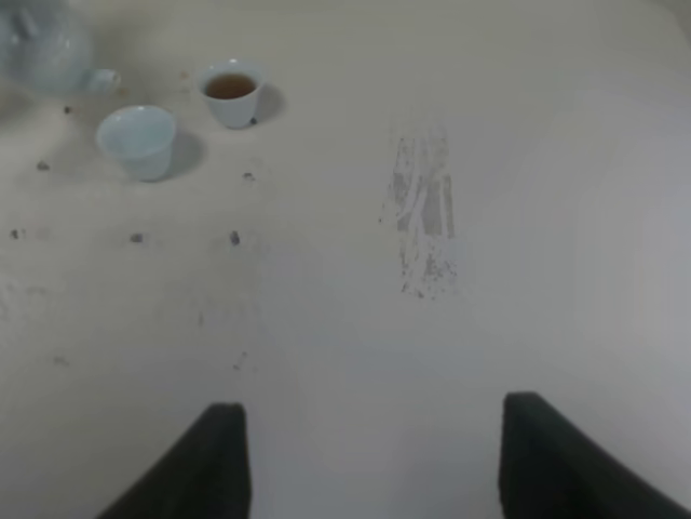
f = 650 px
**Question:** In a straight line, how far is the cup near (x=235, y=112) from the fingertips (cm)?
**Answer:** 44.5 centimetres

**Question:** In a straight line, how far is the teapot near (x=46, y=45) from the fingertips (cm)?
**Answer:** 43.4 centimetres

